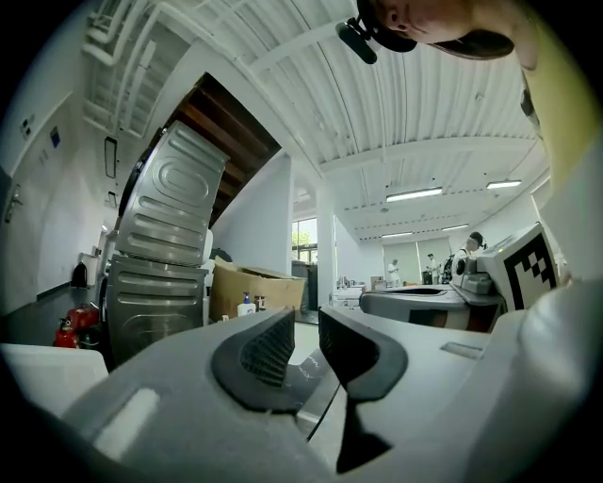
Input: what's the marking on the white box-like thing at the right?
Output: It has a black and white square-patterned marker, like a fiducial tag.
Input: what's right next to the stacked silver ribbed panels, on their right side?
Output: An open cardboard box is next to them.
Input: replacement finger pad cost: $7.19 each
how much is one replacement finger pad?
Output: One replacement finger pad costs $7.19.
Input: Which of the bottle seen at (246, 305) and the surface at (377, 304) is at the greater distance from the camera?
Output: the bottle seen at (246, 305)
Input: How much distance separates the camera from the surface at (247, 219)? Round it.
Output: ~1.9 metres
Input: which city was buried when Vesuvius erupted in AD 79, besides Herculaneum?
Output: Pompeii was buried in that eruption.
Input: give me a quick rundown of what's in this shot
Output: A fisheye gripper view of a bright white workshop or lab, with dark gripper fingers in front, metal panels and a cardboard box on the left, a person leaning in at the top right, and people in the background.
